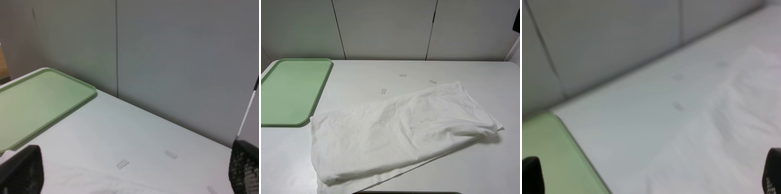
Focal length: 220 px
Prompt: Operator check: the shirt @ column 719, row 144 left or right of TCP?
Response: right

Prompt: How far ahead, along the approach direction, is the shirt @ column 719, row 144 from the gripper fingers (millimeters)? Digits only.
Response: 271

